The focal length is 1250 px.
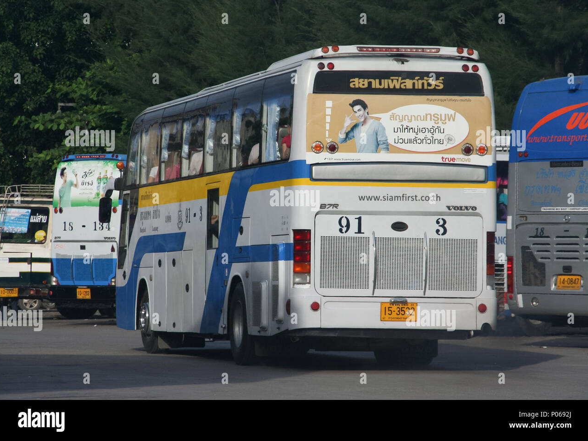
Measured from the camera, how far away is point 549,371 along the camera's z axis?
51.9ft

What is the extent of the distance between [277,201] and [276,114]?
1.12 meters

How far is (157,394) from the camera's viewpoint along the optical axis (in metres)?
12.2

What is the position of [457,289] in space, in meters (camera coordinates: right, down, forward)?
(1.96, 0.83, 14.95)

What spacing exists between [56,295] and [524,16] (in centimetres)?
1327

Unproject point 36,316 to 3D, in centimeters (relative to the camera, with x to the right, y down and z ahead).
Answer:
(-672, 251, 3257)

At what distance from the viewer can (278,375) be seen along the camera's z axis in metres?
14.7

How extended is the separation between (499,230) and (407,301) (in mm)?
10236

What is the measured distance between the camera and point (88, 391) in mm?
12446

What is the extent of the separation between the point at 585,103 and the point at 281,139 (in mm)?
6941

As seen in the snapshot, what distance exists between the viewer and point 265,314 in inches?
603

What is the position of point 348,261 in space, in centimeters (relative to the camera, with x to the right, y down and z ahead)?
(65, 49, 1484)

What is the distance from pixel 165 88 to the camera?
4413 cm

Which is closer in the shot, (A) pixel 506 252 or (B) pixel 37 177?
(A) pixel 506 252

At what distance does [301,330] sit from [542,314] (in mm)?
7016

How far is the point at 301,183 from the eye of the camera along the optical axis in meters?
14.7

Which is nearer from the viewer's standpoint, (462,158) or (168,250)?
(462,158)

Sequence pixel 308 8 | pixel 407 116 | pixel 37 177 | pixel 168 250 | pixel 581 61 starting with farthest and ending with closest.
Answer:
pixel 37 177 > pixel 308 8 > pixel 581 61 > pixel 168 250 > pixel 407 116

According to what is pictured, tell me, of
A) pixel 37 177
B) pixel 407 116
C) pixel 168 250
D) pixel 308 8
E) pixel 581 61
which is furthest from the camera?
pixel 37 177

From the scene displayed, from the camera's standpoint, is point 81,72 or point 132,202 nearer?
point 132,202

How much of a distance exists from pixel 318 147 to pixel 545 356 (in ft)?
19.6

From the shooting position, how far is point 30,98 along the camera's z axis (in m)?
49.6

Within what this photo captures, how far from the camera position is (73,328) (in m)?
26.8
